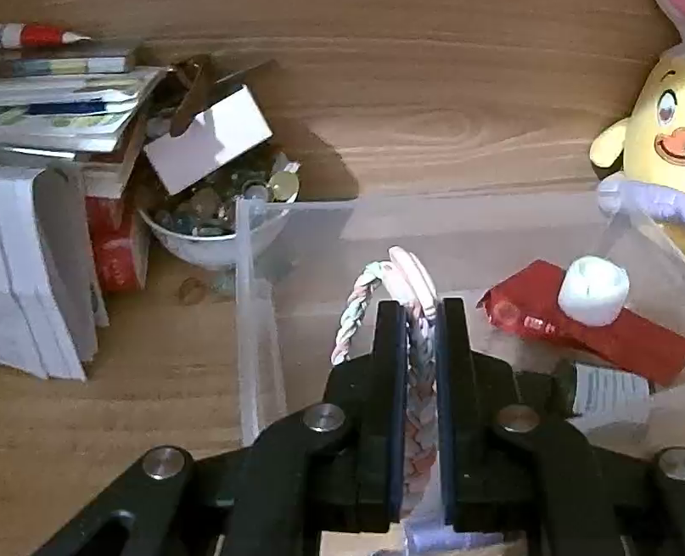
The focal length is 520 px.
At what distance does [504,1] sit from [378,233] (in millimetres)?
202

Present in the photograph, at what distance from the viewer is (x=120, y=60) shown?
26.8 cm

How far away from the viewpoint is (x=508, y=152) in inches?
16.78

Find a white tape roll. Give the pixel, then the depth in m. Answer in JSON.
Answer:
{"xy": [592, 290], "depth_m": 0.271}

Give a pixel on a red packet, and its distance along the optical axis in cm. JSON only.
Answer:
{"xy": [594, 333], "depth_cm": 27.1}

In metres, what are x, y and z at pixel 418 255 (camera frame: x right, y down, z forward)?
(0.047, -0.014, 0.321)

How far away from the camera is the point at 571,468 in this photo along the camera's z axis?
67mm

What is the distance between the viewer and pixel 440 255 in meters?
0.32

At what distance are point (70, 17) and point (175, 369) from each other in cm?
23.5

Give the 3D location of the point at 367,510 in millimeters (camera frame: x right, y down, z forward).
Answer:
(3, 34, 72)

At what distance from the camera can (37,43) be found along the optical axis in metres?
0.27

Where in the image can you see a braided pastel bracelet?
(421, 379)

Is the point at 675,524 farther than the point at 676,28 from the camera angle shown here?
No

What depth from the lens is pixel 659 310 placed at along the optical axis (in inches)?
11.54

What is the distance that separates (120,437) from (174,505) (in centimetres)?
21.6

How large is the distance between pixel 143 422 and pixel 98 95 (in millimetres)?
169

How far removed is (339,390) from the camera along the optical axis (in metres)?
0.10

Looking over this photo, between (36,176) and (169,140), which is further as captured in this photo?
(169,140)

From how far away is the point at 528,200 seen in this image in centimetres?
30.6

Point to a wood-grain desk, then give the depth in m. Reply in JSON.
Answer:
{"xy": [42, 452], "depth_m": 0.239}

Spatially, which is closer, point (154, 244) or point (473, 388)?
point (473, 388)

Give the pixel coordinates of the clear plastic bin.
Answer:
(263, 316)
